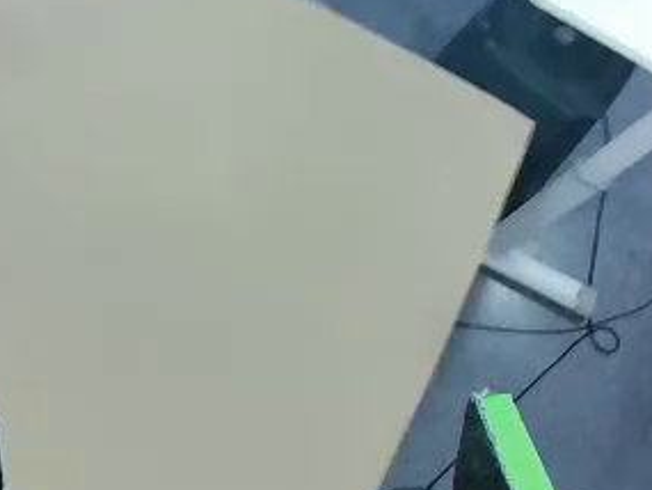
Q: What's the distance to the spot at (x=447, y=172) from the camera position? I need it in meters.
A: ~0.702 meters.
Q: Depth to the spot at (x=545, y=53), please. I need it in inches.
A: ~52.1 inches.
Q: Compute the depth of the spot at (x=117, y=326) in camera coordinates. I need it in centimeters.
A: ~61.0 centimeters.
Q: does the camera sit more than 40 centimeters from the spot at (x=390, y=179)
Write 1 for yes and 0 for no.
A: 1
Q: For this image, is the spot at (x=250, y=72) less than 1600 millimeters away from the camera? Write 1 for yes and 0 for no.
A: 1
